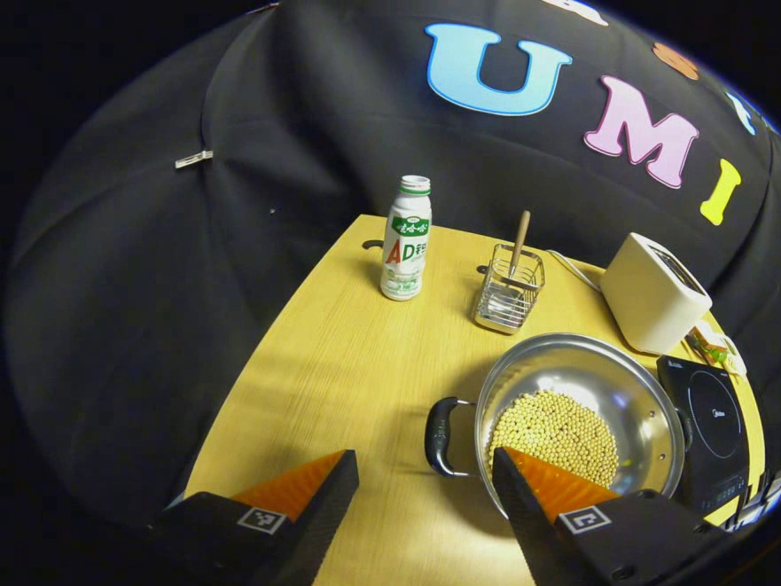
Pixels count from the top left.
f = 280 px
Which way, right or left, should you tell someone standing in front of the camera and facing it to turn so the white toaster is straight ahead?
left
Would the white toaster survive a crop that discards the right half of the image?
no
